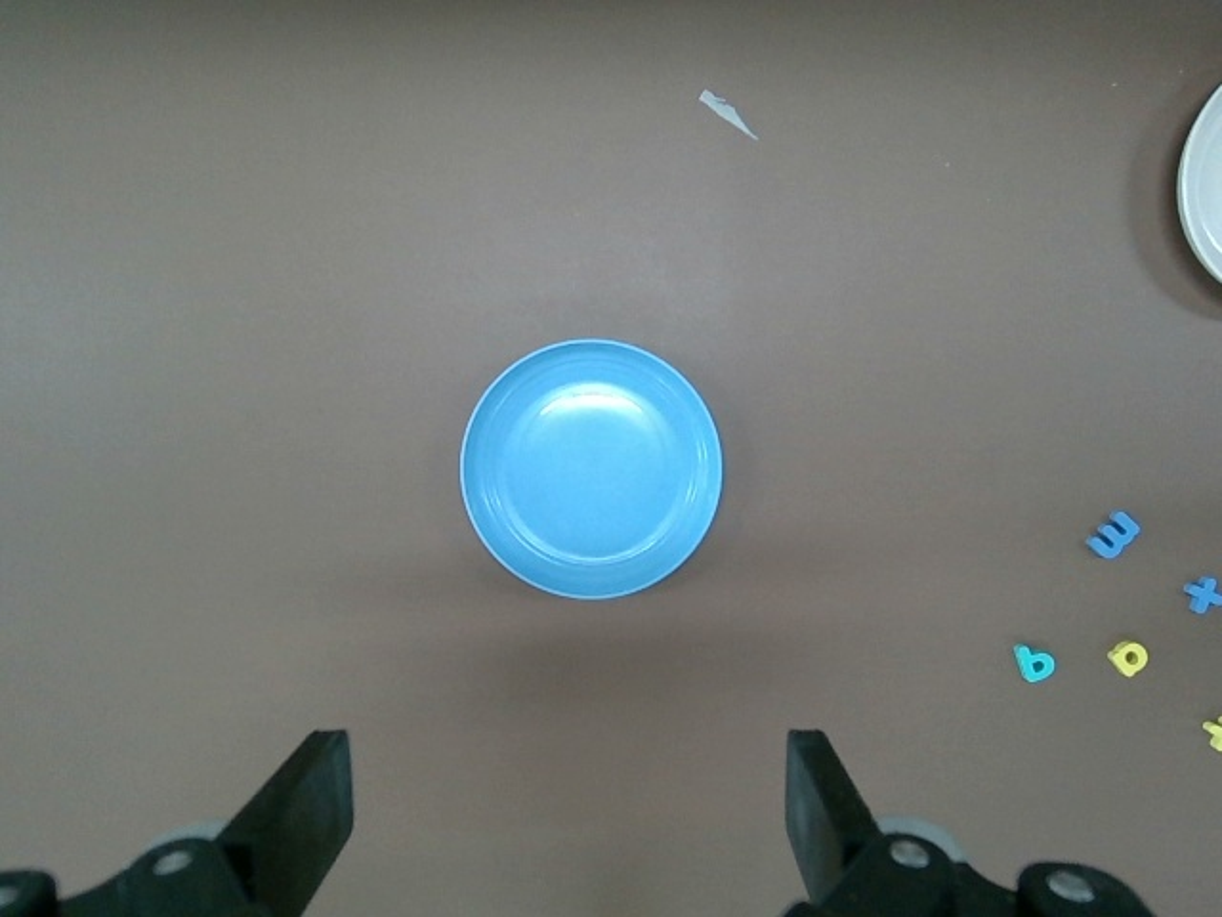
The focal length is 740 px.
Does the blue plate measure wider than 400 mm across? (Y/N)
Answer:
N
